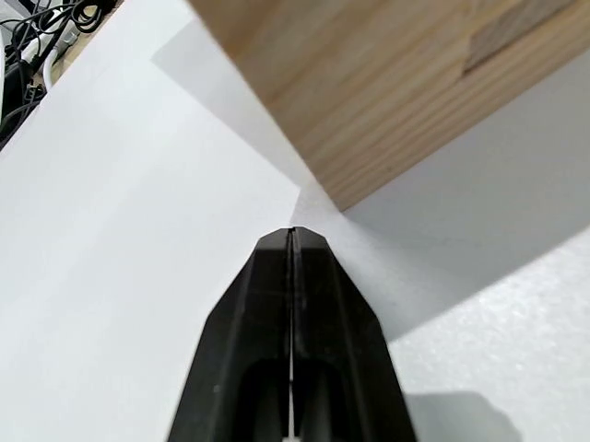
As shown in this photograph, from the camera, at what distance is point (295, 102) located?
0.213 feet

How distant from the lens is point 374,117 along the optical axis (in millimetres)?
79

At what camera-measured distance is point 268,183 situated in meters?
0.128

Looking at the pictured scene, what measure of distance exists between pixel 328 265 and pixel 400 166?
5.8 centimetres

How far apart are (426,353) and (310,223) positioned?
0.059m

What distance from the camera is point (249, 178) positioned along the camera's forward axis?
133 millimetres

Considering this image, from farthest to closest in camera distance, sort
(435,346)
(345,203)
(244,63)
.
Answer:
(345,203) → (435,346) → (244,63)

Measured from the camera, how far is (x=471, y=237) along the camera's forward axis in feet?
0.290

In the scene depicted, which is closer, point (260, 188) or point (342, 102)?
point (342, 102)

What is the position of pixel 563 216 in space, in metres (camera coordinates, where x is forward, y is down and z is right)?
(0.082, -0.004, 0.079)

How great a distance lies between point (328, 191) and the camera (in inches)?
3.89

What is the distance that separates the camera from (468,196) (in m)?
0.093

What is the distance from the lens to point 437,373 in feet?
0.257

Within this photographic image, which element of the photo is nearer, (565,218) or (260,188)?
(565,218)

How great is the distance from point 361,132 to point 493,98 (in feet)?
0.178

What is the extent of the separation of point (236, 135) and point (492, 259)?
0.125 meters

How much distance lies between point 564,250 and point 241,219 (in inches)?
4.40

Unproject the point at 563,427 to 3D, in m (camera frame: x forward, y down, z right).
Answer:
(0.065, 0.048, 0.065)

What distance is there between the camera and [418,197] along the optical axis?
3.97 inches

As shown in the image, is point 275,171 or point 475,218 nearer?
point 475,218

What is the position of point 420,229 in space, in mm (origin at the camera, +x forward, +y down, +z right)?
(95, 0, 43)

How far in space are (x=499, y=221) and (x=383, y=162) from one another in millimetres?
41

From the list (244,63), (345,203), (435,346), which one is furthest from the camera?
(345,203)
